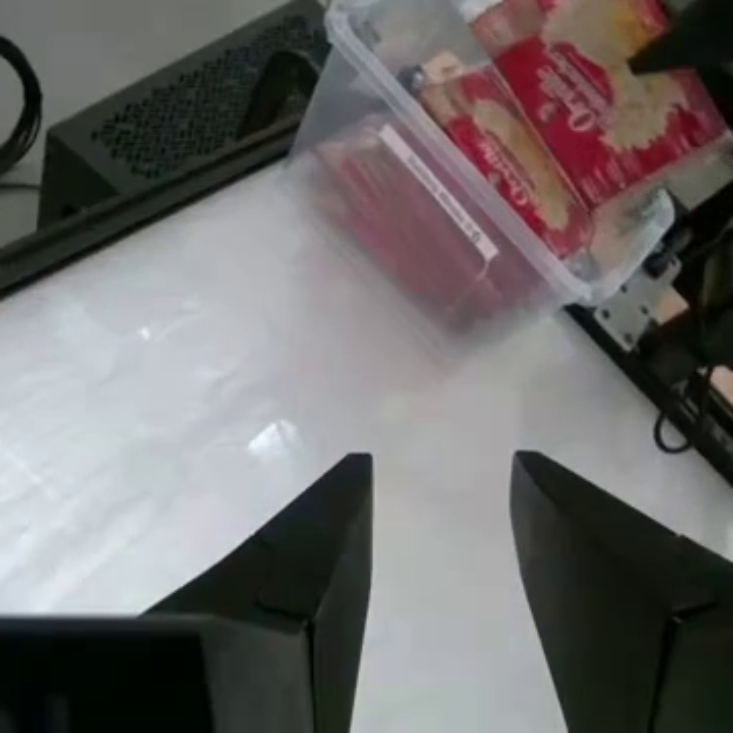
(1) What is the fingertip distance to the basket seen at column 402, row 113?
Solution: about 335 mm
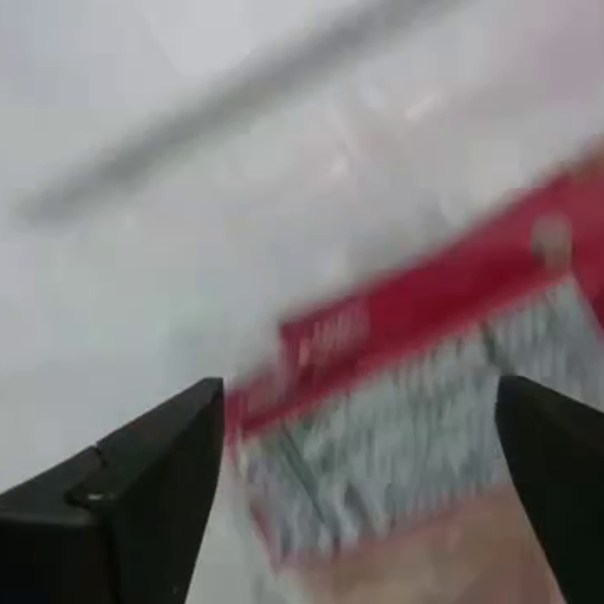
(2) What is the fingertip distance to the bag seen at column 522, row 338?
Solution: about 52 mm
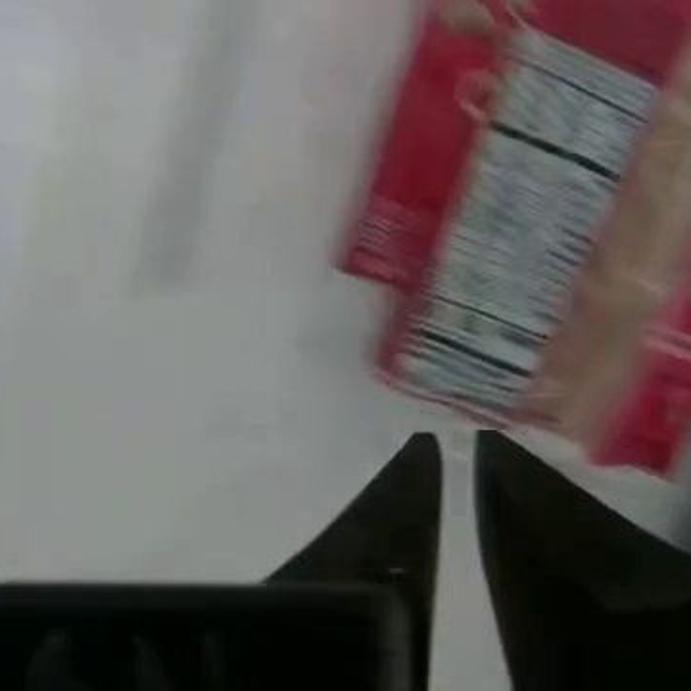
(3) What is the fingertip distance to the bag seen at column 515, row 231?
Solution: about 96 mm
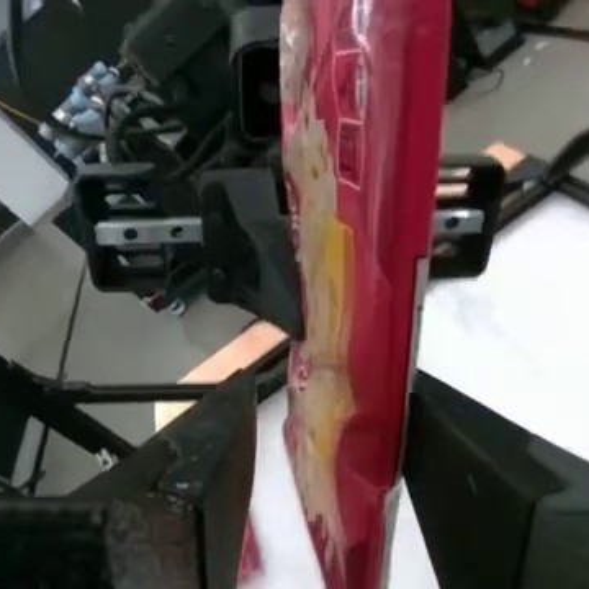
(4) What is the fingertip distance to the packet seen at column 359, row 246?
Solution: about 34 mm
